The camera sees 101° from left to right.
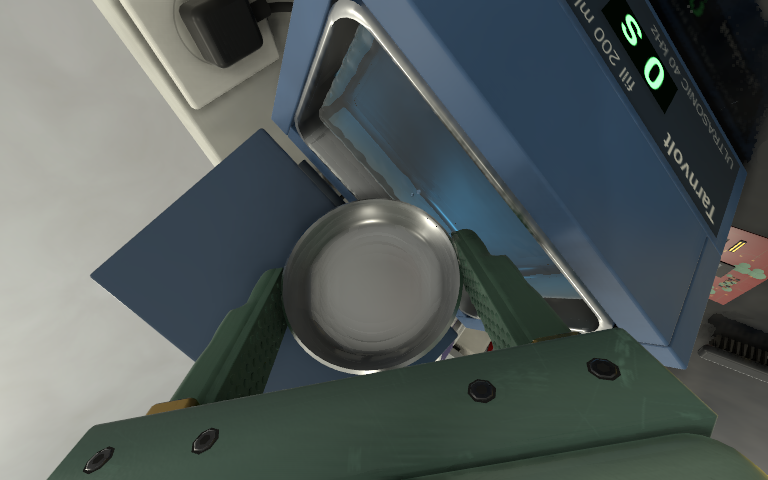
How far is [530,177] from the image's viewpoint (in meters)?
0.09

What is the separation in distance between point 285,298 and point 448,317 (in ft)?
0.23

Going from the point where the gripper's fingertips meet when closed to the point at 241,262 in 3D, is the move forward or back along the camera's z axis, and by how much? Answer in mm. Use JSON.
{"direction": "forward", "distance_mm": 24}

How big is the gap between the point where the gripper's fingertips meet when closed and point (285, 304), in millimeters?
42

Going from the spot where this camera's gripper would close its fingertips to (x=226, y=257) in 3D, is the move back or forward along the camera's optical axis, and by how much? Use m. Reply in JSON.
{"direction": "forward", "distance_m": 0.022}

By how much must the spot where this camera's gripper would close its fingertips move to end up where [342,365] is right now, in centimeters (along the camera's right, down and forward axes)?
(-1.0, 3.6, -2.8)

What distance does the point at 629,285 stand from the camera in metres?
0.10

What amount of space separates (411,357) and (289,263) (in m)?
0.07

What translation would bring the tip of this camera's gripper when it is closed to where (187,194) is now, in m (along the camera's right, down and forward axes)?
(-0.097, -0.037, 0.016)

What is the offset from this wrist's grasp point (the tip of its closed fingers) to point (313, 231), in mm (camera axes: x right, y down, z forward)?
(-28, -17, 2)

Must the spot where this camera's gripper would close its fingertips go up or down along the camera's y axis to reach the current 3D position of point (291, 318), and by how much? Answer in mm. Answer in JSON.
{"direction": "down", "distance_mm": 20}

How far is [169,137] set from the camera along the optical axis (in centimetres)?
134.9

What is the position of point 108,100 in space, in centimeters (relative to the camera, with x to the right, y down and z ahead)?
(-98.2, -49.7, 113.4)

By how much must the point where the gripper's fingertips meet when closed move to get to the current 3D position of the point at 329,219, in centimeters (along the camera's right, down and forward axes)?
(-2.0, -2.3, 0.4)

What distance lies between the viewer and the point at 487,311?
0.10 m

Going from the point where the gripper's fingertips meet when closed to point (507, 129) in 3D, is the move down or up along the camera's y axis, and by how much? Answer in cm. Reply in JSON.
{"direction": "up", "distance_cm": 4.3}

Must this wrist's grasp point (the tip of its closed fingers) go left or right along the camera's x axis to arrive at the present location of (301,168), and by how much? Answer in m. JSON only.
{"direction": "left", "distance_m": 0.040}

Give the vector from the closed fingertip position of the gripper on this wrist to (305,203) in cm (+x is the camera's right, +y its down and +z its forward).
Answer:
(-3.9, -3.4, 3.0)

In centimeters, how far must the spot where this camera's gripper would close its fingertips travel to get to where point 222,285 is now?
8.6
